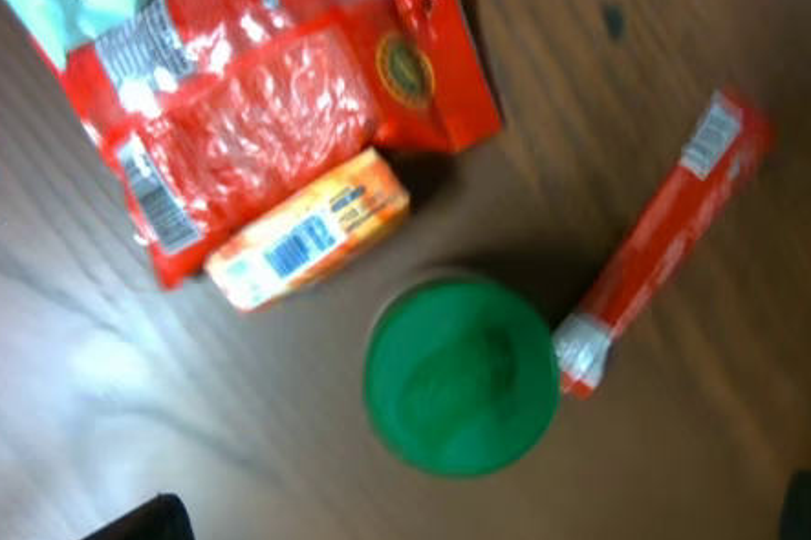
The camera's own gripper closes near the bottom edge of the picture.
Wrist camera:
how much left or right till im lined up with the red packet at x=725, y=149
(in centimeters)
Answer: 11.5 cm right
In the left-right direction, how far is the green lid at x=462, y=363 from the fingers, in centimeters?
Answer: 0.3 cm left
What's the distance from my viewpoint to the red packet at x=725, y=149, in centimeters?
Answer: about 27.0 cm
